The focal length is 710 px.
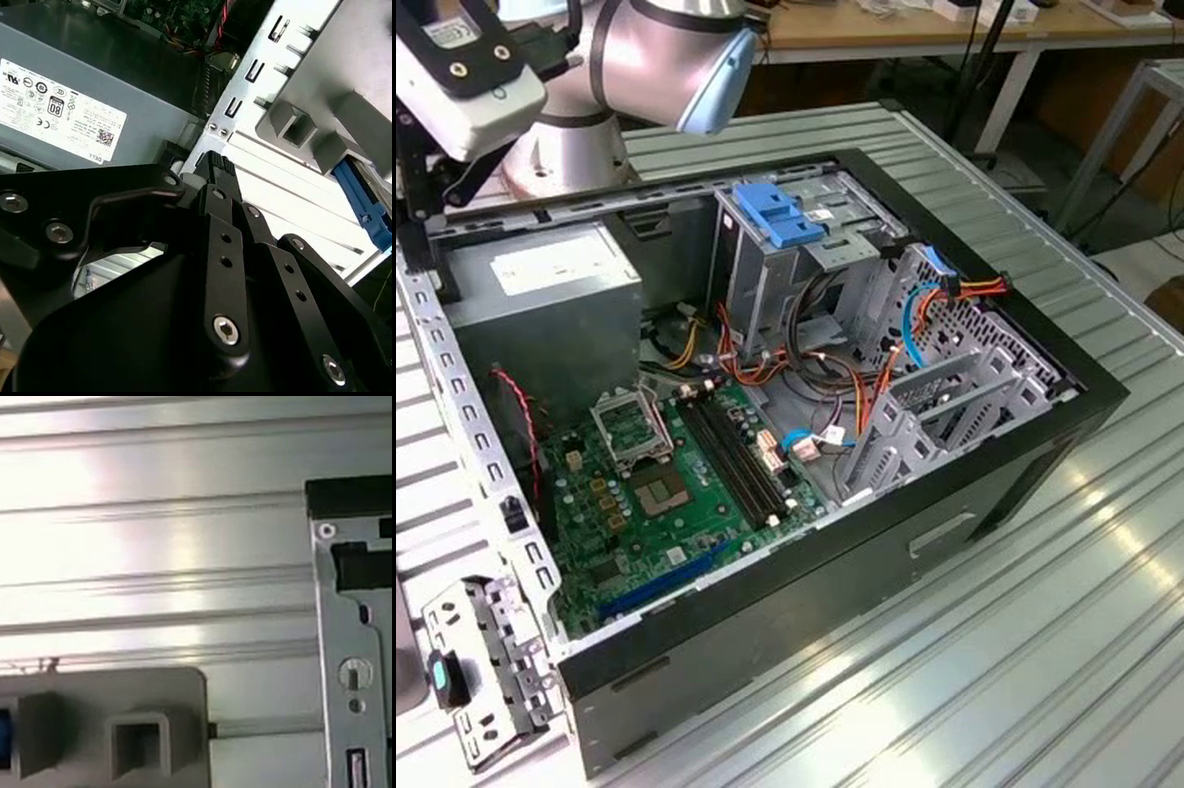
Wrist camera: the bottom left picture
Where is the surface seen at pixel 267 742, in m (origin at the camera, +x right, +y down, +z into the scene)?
(0.037, 0.079, 0.373)

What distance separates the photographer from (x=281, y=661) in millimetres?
374

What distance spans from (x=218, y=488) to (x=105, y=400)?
0.256 ft

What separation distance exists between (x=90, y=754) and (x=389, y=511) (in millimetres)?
237

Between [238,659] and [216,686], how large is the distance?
0.02 metres

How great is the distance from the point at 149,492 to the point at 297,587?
0.09 m

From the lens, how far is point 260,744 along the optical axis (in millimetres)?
373

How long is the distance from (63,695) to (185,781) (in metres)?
0.08

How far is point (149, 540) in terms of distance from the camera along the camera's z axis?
39.1cm

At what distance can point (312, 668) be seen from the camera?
370mm

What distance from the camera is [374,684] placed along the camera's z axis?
0.20 meters

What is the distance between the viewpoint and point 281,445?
1.250 ft

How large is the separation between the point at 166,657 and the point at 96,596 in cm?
4.9

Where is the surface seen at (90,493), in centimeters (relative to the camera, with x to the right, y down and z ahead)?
(-5.4, -5.2, 39.8)

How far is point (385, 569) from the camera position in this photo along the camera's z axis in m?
0.20

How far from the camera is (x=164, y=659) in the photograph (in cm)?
38.6

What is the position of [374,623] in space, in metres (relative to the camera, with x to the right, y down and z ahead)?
(0.051, 0.009, 0.198)

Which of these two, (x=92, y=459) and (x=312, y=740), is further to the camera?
(x=92, y=459)

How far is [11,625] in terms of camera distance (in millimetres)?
402
